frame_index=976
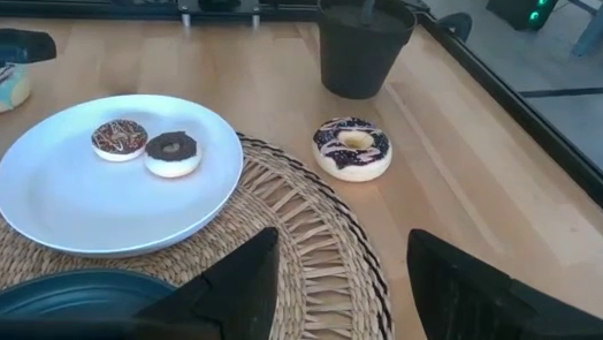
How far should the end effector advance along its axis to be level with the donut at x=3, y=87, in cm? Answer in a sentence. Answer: Along the tool axis, the donut at x=3, y=87 sits beyond the tool tip by 30.1 cm.
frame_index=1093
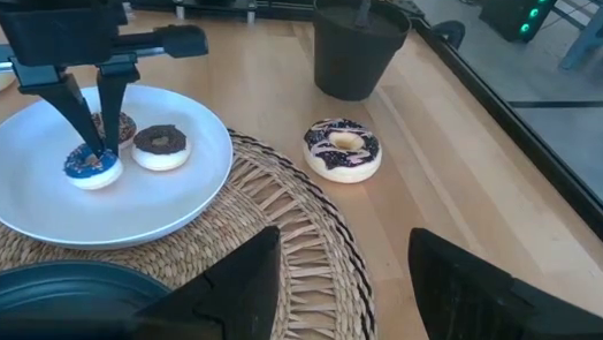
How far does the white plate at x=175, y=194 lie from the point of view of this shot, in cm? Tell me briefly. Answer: The white plate at x=175, y=194 sits 32.4 cm from the camera.
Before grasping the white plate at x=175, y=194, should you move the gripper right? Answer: no
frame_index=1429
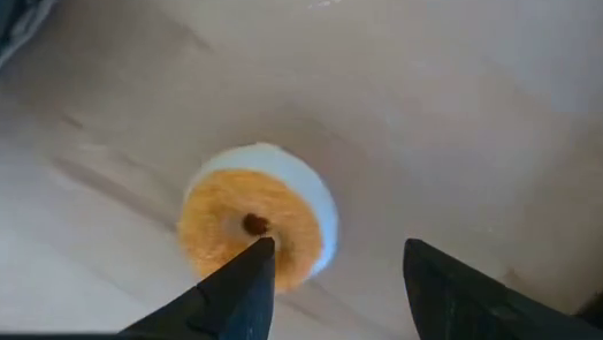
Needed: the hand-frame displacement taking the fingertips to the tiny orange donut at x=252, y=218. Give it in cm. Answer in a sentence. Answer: In gripper coordinates, the offset from the fingertips to the tiny orange donut at x=252, y=218 is 2.9 cm to the left, 0.7 cm up and 1.1 cm forward.
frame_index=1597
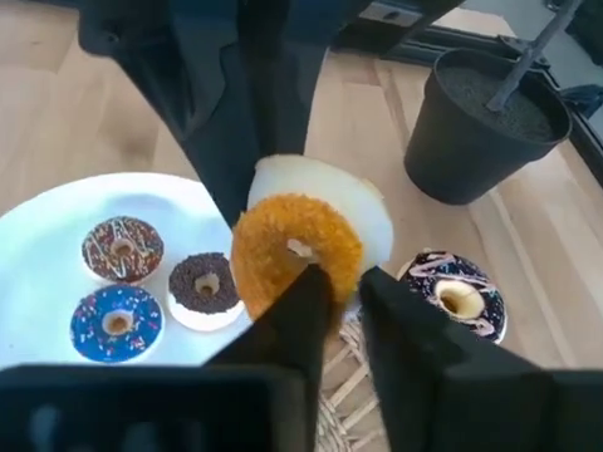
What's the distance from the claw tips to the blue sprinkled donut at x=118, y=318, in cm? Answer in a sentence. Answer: Right now, the blue sprinkled donut at x=118, y=318 is 16.4 cm from the gripper tips.
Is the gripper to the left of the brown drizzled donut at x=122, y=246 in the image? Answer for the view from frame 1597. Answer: no
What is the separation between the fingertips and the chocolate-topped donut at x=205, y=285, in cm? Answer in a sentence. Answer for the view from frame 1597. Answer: Measured at the fingertips, my distance to the chocolate-topped donut at x=205, y=285 is 15.5 cm.
